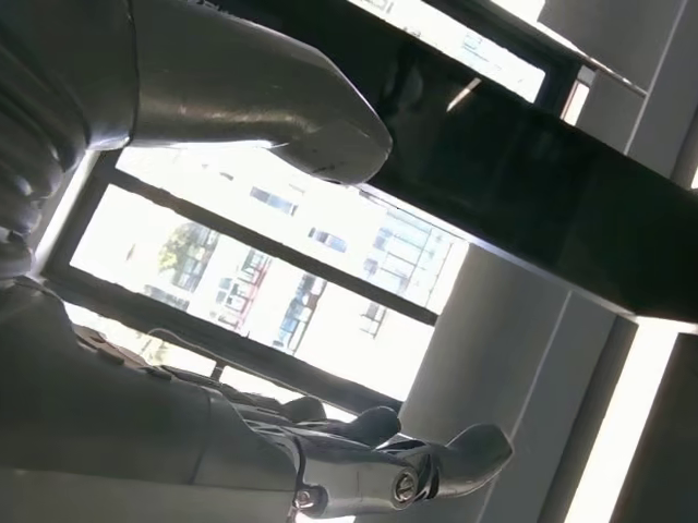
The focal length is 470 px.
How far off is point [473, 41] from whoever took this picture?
Around 2954 millimeters.
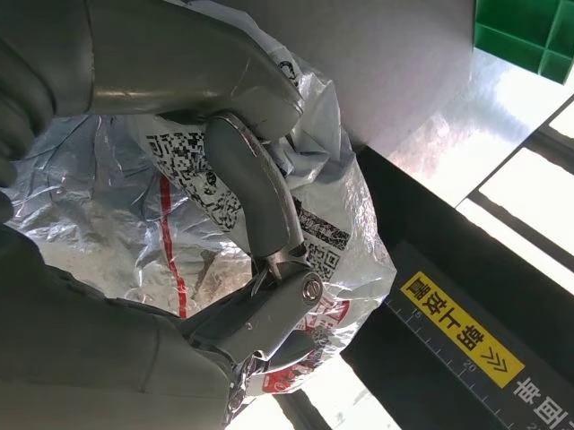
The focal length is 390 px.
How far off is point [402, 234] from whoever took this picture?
Around 304 millimeters.
